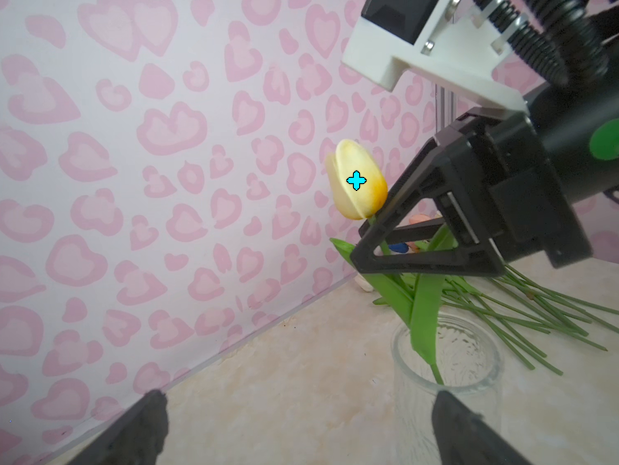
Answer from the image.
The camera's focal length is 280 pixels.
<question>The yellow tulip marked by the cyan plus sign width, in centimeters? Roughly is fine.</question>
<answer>3 centimeters</answer>
